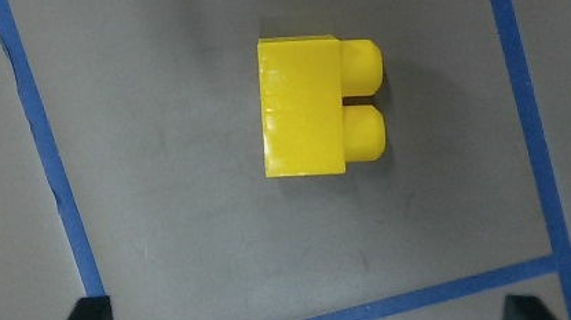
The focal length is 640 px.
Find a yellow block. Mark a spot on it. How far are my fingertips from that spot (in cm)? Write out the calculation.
Where the fingertips would meet: pixel (311, 306), depth ≈ 16.0 cm
Yellow block: pixel (315, 133), depth ≈ 29.5 cm
Ahead = object depth − fingertip depth = 29.5 − 16.0 = 13.5 cm
Right of the fingertips ≈ 1.2 cm
Down from the fingertips ≈ -3.2 cm
Distance = √(ahead² + right² + down²) = √(13.5² + 1.2² + (-3.2)²) = 13.9 cm
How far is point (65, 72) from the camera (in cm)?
32.5
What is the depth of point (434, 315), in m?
0.336
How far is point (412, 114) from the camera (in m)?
0.323
